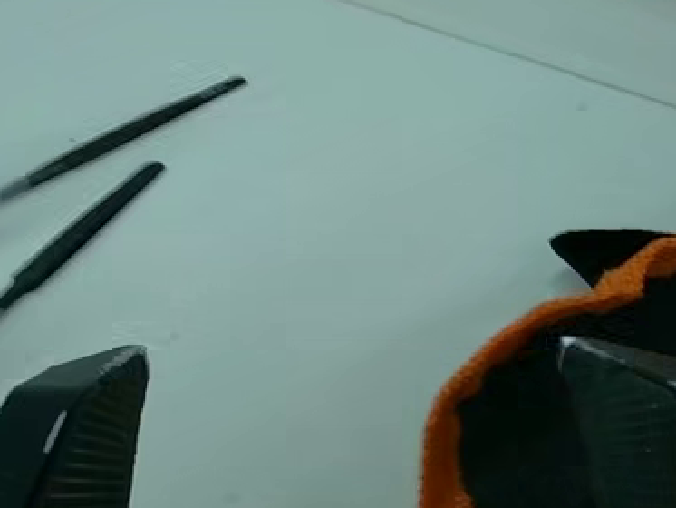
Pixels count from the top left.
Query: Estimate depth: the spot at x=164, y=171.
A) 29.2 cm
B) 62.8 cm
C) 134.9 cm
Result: A) 29.2 cm
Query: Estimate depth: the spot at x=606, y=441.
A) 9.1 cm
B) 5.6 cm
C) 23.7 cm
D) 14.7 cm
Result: A) 9.1 cm
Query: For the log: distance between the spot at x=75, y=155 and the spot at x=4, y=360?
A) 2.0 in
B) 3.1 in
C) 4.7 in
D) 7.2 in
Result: C) 4.7 in
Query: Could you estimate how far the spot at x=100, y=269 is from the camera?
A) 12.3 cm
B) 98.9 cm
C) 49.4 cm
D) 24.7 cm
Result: D) 24.7 cm
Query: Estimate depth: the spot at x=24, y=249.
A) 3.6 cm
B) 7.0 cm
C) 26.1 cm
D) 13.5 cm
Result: C) 26.1 cm
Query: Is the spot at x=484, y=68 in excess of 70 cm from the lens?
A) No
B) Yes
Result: A) No
